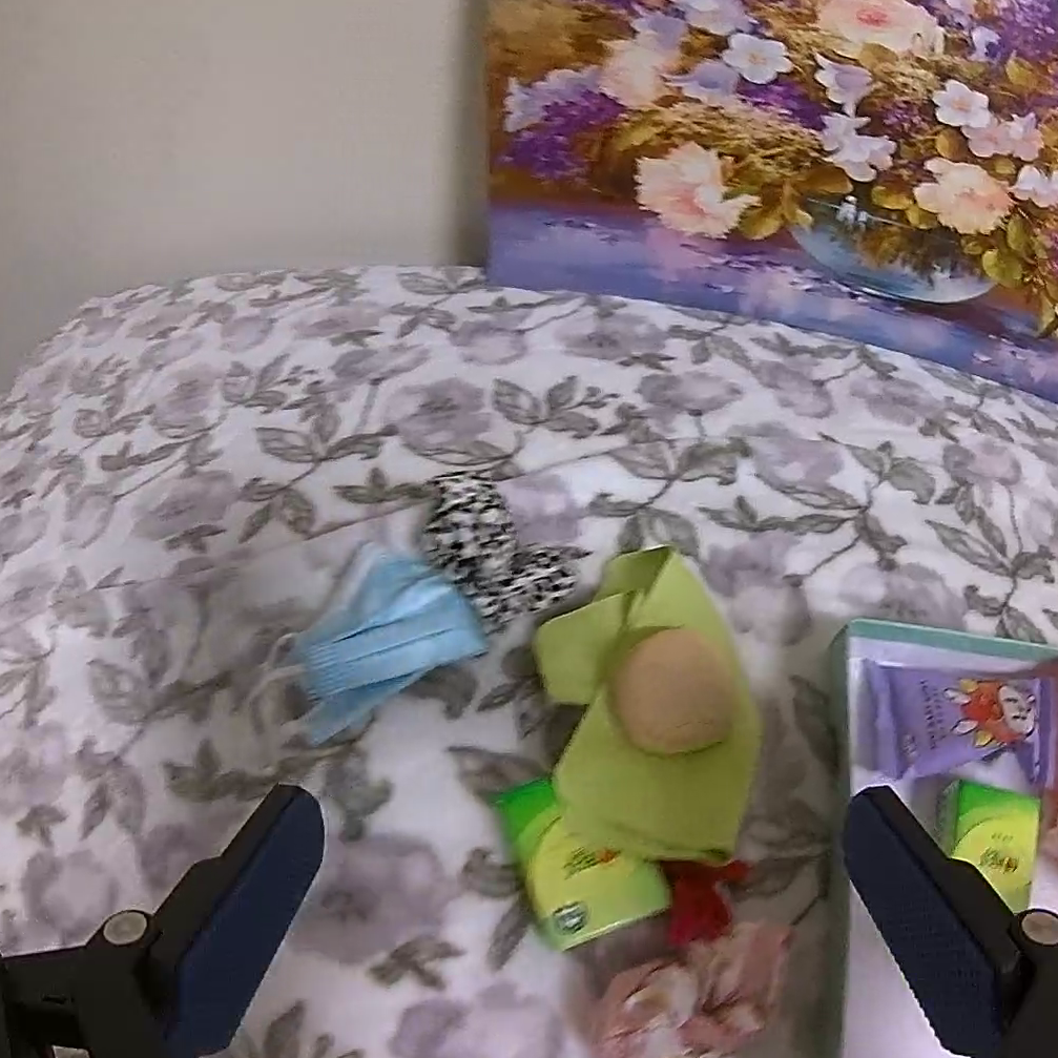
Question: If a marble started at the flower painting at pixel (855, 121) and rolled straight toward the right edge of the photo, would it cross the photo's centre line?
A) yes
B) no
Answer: B)

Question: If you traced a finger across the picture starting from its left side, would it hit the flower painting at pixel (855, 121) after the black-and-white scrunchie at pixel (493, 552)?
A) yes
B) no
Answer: A)

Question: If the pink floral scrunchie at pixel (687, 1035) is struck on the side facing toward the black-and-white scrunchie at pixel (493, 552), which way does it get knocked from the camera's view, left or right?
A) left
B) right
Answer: B)

